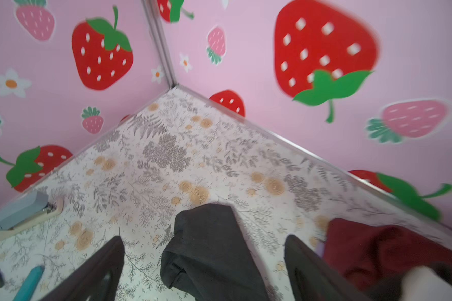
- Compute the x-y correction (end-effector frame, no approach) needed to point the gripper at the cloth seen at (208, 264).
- 0.3 inches right and 7.4 inches down, roughly.
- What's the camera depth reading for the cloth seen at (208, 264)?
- Estimated at 10.7 inches.
